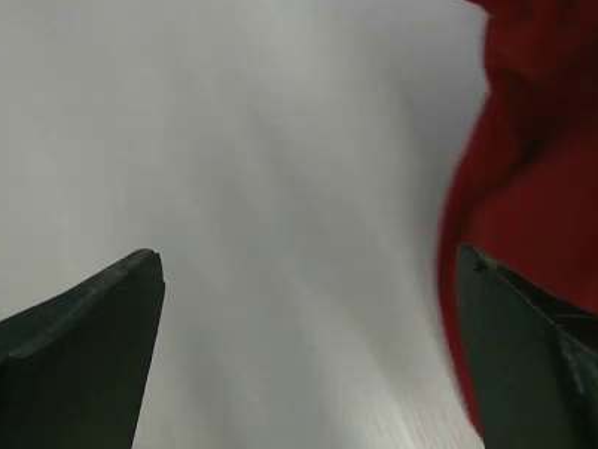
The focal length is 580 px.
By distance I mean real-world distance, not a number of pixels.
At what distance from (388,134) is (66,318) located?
11.47 inches

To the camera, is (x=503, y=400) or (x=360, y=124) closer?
(x=503, y=400)

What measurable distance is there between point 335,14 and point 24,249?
255mm

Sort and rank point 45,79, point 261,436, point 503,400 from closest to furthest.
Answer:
point 503,400 → point 261,436 → point 45,79

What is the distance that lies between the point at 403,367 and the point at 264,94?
191 millimetres

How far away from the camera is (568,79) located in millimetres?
305

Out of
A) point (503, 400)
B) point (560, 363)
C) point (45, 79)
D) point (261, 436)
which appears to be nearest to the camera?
point (560, 363)

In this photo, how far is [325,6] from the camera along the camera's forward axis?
38.3cm

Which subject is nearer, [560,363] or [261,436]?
[560,363]

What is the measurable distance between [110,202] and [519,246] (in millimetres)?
249

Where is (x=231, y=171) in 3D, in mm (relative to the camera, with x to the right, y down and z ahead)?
(-43, -34, 369)

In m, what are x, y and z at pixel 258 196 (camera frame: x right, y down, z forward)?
(-0.026, -0.018, 0.365)

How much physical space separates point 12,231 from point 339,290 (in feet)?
0.71

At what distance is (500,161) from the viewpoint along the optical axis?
327mm

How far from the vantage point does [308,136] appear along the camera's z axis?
368mm

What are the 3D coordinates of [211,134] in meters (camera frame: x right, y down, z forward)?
(-0.057, -0.059, 0.375)

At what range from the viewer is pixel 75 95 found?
39.1 centimetres

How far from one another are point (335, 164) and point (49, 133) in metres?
0.19

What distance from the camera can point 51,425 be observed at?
88 mm

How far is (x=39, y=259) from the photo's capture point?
0.37 m

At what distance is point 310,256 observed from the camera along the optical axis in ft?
1.16

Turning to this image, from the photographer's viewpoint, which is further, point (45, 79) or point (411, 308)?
point (45, 79)

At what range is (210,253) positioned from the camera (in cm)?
36.1
